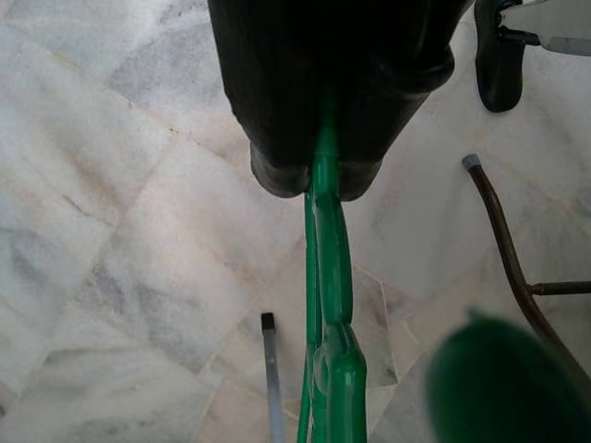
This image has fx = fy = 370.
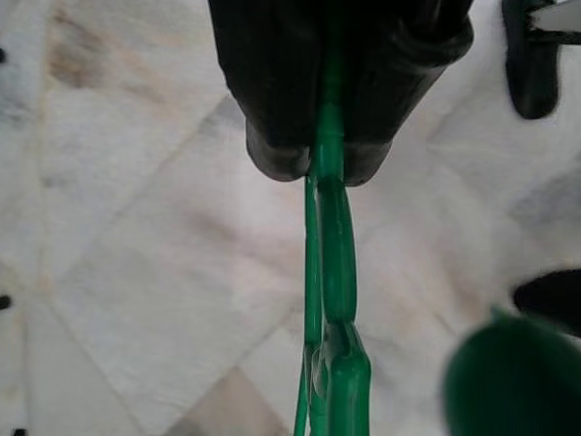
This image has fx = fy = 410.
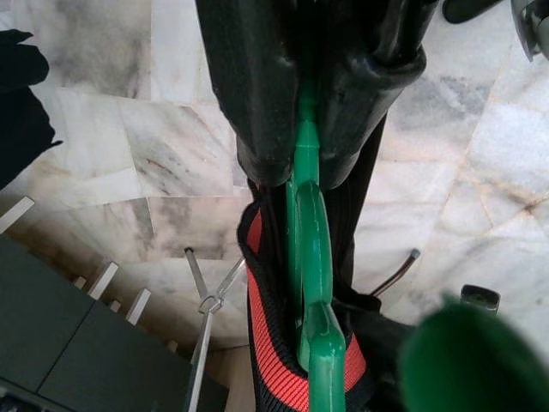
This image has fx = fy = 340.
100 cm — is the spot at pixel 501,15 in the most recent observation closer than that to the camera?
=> Yes
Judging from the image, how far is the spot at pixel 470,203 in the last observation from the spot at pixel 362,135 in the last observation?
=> I get 100.1 cm.
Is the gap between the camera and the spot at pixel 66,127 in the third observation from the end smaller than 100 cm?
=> Yes
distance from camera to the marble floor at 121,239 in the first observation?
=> 63.0 cm or so.
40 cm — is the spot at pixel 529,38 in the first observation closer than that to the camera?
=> No
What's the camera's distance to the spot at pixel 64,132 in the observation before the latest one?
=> The camera is 64.7 cm from the spot at pixel 64,132 in the observation before the latest one.
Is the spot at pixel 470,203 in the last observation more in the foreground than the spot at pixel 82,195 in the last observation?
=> Yes
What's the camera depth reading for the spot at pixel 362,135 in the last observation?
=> Looks like 6.7 cm.
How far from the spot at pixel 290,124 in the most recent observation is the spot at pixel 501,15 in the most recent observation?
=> About 79.7 cm, straight-line.
